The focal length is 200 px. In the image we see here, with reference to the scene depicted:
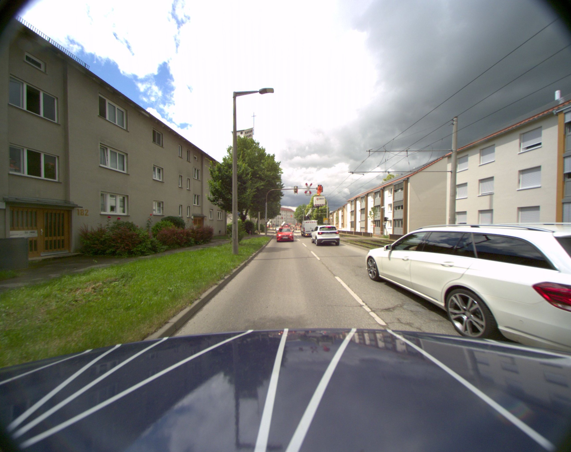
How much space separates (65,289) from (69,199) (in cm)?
774

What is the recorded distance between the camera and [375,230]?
3196 cm

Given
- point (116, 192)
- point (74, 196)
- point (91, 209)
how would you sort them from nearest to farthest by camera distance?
1. point (74, 196)
2. point (91, 209)
3. point (116, 192)

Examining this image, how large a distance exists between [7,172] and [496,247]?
14.4m

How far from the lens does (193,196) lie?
1942 cm

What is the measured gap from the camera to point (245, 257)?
9656mm

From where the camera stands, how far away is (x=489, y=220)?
16740 mm

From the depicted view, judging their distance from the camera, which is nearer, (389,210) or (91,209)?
(91,209)

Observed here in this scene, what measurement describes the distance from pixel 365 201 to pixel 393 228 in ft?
38.3

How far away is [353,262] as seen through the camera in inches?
344

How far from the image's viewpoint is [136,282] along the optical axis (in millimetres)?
5030

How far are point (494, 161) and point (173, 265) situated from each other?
939 inches

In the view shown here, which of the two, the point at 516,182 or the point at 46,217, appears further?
the point at 516,182

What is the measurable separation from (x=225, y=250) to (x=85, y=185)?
7.64m

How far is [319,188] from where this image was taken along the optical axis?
74.5 feet

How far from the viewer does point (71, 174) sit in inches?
372

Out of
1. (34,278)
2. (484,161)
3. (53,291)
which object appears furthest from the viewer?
(484,161)

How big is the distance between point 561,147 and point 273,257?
59.3ft

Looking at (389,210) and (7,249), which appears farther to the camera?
(389,210)

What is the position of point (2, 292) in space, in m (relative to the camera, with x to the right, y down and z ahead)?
(-6.99, 1.57, 4.94)

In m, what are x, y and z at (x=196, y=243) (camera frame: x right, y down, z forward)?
(-6.92, 1.18, 15.40)

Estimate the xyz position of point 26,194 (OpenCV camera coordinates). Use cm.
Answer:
(-1052, -135, 810)

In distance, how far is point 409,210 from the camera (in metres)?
27.6
